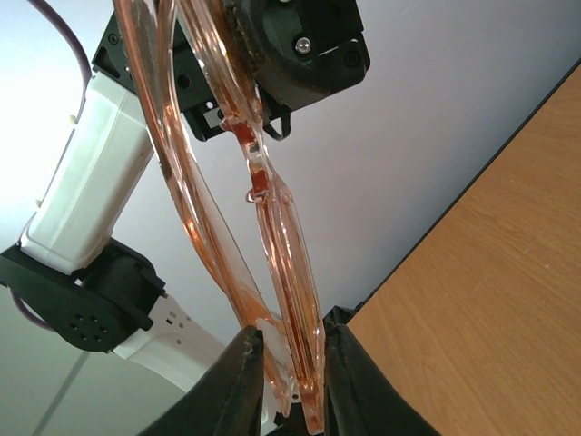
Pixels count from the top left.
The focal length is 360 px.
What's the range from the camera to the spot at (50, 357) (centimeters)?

Its depth is about 88.9 centimeters.

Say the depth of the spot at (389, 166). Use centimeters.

The depth is 64.1 centimeters.

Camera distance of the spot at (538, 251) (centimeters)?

The depth is 40.0 centimeters.

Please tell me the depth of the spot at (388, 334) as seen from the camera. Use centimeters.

It's roughly 54.7 centimeters from the lens.

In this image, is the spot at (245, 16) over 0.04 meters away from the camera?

yep

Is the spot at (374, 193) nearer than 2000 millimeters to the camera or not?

yep

